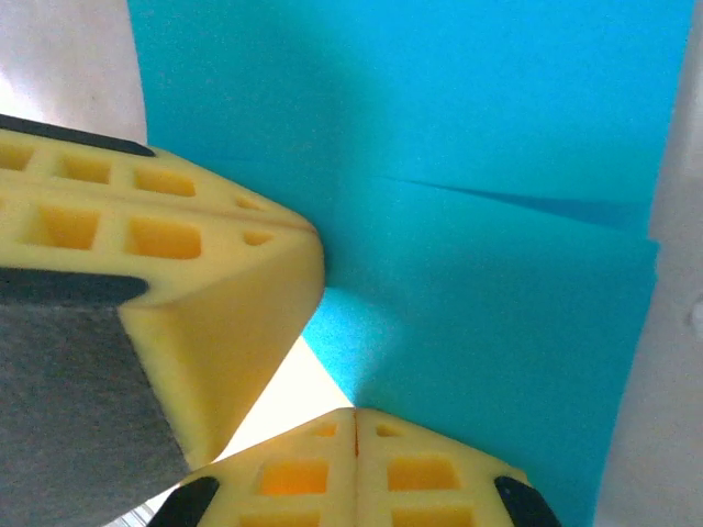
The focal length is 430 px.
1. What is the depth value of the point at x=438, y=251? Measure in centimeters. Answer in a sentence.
From the viewpoint of this photo, the point at x=438, y=251 is 6.9cm away.
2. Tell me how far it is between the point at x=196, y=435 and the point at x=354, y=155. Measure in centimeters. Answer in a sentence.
The distance separating the point at x=196, y=435 and the point at x=354, y=155 is roughly 4.9cm.
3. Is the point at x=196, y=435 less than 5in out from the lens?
Yep.
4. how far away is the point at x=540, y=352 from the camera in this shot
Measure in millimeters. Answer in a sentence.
The point at x=540, y=352 is at a depth of 64mm.
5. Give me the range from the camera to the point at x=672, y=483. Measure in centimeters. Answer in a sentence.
From the viewpoint of this photo, the point at x=672, y=483 is 6.1cm away.
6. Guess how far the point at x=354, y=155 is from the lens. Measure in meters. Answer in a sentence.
The estimated depth of the point at x=354, y=155 from the camera is 0.072m.
